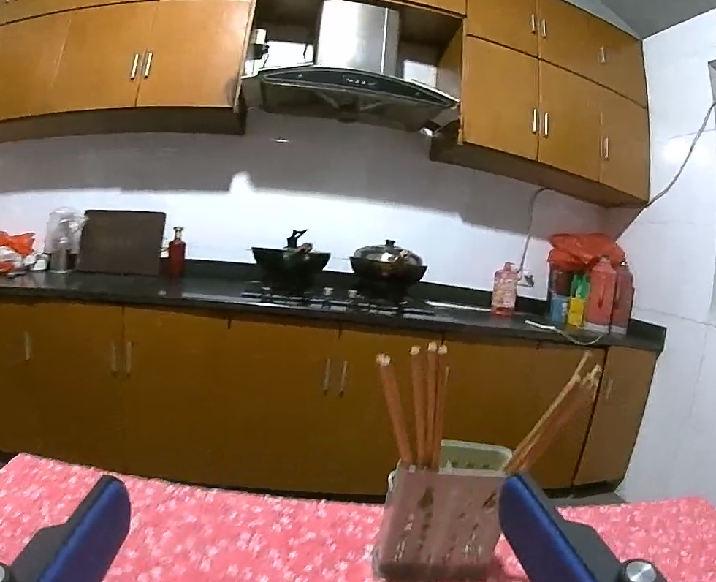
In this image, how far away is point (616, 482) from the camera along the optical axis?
1.834 m

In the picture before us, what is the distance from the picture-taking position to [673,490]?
1491mm

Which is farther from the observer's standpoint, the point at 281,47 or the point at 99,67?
the point at 281,47

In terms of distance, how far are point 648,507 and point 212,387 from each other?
52.36 inches

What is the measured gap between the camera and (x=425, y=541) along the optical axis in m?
0.397

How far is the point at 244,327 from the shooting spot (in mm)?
1452

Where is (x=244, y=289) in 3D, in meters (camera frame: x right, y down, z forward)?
(-0.437, -0.012, 1.701)

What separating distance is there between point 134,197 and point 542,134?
1850 millimetres

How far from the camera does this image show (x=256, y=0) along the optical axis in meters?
1.543

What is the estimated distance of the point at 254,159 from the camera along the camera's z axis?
76.96 inches

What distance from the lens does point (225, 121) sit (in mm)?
1718

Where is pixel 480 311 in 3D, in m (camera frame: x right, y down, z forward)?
(0.560, 0.081, 2.006)

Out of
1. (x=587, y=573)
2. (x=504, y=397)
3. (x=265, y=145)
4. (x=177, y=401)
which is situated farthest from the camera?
(x=265, y=145)

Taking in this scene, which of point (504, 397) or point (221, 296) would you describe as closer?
point (221, 296)

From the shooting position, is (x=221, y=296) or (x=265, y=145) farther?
(x=265, y=145)

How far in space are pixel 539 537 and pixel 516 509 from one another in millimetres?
14

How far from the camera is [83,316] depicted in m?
1.345

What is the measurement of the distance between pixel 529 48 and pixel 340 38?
0.858 meters

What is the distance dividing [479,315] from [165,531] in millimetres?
1647

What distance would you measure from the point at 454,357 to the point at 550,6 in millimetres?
1794

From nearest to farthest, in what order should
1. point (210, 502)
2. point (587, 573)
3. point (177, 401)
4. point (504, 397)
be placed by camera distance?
point (587, 573), point (210, 502), point (177, 401), point (504, 397)

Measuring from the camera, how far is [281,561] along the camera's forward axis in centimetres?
40.2

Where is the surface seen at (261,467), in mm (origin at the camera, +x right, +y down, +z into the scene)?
(-346, 637, 1515)
